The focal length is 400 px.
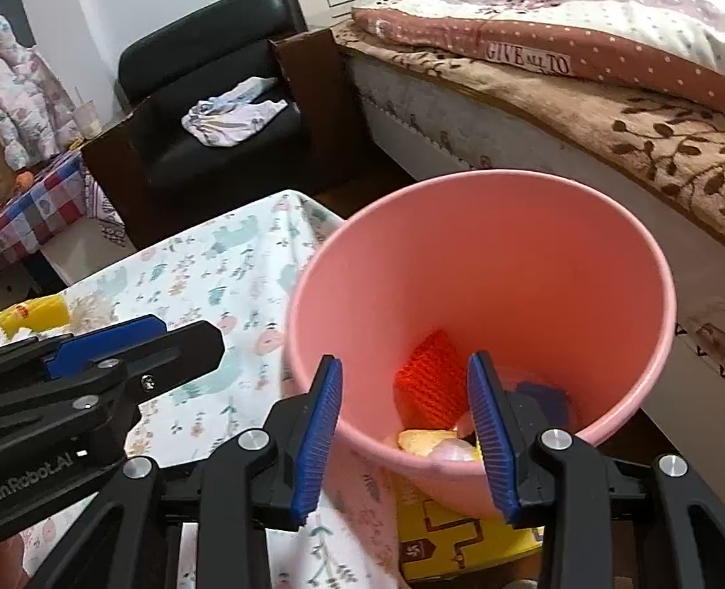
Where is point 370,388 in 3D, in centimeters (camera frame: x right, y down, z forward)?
(0.6, 7.7, 32.7)

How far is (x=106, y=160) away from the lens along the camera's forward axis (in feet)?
3.463

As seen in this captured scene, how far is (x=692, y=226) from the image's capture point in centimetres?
28.4

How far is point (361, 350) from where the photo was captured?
313 mm

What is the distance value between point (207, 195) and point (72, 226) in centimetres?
58.0

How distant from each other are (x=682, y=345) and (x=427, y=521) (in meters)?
0.347

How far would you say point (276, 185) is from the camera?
4.208ft

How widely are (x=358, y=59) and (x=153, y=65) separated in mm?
964

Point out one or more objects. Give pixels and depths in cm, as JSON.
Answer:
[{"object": "yellow box", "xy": [462, 539], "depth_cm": 31.6}, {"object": "yellow wrapper", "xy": [426, 441], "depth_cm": 35.4}, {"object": "bucket", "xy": [488, 249], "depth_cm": 31.1}]

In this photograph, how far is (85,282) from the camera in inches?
16.61

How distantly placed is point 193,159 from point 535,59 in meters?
1.045

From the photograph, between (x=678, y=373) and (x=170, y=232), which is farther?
(x=170, y=232)

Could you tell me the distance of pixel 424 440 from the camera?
355 millimetres

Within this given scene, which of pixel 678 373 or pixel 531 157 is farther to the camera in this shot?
pixel 531 157

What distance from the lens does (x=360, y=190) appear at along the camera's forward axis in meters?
1.325

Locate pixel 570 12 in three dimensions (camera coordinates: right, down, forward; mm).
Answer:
(284, -394, 405)

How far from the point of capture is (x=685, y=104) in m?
0.298

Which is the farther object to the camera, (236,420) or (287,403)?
(236,420)
